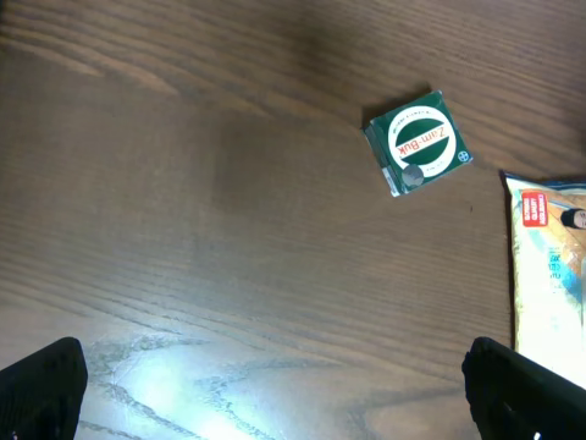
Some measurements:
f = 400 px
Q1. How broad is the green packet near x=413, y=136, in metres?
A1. 0.065

